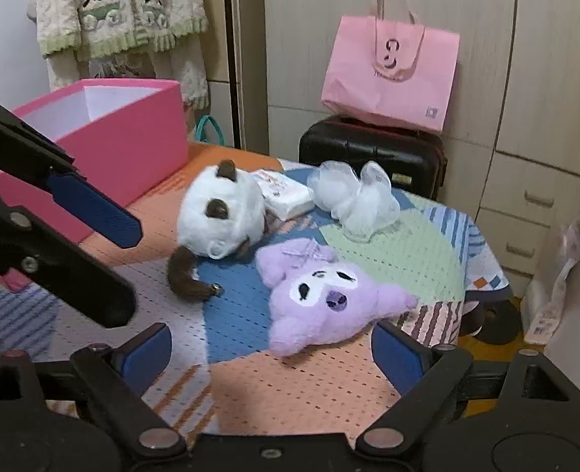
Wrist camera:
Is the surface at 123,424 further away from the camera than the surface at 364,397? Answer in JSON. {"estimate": false}
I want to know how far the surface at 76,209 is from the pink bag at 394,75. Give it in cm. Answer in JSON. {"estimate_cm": 83.3}
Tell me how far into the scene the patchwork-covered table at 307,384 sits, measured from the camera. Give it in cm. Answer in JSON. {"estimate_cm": 22.6}
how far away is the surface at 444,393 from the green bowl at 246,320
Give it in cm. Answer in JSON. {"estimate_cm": null}
